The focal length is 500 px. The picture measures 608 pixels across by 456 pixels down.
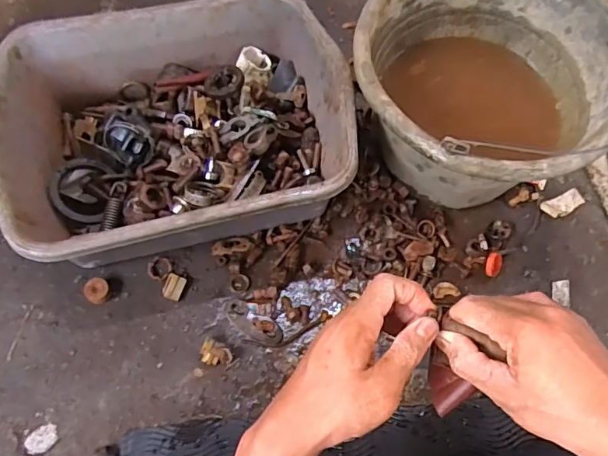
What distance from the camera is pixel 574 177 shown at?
612mm

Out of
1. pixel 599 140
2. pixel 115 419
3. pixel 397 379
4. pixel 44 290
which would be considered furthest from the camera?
pixel 44 290

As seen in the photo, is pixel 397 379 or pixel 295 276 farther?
pixel 295 276

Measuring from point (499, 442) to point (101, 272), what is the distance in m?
0.441

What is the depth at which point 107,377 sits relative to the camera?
499mm

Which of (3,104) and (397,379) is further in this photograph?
(3,104)

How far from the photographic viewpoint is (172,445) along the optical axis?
0.470 meters

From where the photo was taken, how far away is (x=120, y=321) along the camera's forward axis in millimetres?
523

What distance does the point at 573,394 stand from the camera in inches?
11.03

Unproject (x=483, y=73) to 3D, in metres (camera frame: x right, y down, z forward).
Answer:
(0.198, -0.168, 0.565)

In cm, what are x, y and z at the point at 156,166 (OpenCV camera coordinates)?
(-15.9, -6.4, 55.1)

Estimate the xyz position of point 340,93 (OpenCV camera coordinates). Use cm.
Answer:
(3.6, -13.0, 50.7)

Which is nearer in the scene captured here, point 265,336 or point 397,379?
point 397,379

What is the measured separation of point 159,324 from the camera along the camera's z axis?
1.716 feet

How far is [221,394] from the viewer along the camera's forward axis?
497mm

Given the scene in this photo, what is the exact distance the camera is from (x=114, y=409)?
48.7 centimetres

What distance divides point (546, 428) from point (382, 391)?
99 mm

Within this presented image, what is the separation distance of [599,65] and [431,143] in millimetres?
204

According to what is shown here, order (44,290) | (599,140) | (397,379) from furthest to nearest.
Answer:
(44,290)
(599,140)
(397,379)

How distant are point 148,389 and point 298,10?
42.6cm

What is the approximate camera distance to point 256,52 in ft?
1.976

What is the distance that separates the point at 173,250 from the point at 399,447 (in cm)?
31.2

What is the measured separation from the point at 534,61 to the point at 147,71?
0.429 metres
